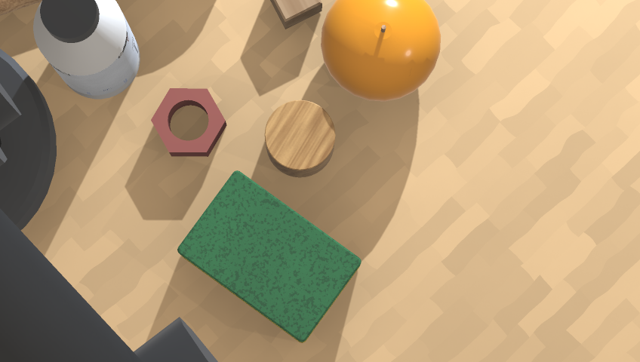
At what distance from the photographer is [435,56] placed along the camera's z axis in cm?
104.8

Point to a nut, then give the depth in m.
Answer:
(182, 100), 1.066 m

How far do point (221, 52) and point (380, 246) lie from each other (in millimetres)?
152

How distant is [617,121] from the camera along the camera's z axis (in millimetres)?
1088

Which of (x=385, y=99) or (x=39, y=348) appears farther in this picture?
(x=385, y=99)

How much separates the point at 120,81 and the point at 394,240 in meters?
0.190

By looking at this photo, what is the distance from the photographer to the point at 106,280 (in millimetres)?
1075

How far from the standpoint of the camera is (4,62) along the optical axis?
3.456 ft

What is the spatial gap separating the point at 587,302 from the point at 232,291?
0.705 feet

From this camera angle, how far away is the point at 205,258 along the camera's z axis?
1.041 meters

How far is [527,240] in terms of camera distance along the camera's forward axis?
1.079 metres

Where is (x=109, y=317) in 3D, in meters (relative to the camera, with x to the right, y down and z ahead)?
(-0.126, 0.082, 1.072)

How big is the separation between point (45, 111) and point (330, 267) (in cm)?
19.1

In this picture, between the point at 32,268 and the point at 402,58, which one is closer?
the point at 32,268

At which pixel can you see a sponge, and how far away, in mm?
(269, 256), 1042 mm

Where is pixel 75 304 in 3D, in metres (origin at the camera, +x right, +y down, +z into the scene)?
(-0.082, 0.041, 0.596)

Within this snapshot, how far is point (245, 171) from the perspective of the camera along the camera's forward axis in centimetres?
108.3

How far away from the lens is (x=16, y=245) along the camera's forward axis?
0.578 m

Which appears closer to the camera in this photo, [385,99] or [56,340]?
[56,340]
